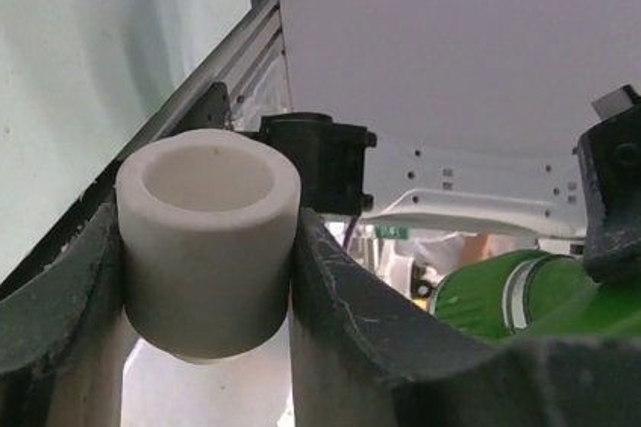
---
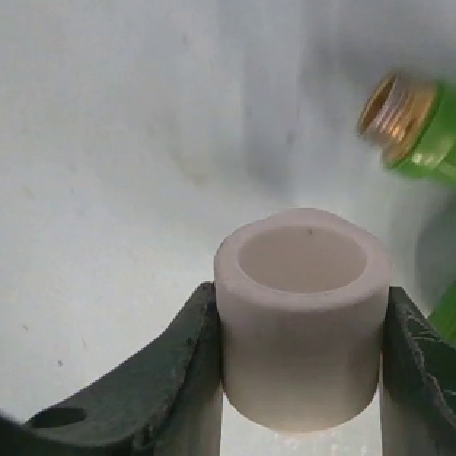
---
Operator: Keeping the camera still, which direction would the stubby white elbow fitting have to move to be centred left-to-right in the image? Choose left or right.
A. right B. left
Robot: B
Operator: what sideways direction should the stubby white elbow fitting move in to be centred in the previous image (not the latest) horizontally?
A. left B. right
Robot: B
